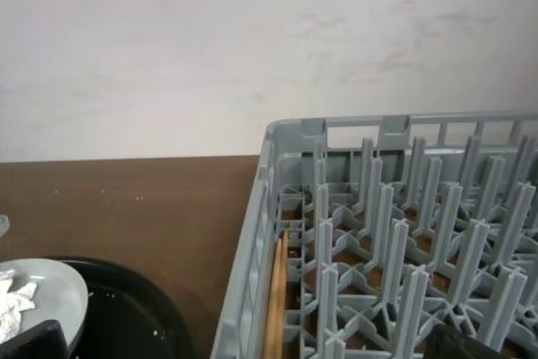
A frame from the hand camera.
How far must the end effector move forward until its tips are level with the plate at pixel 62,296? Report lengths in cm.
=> 20.5 cm
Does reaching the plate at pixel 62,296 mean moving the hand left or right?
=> Left
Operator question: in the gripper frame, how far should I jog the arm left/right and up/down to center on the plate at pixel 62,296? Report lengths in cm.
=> Left by 16.8 cm, down by 14.9 cm
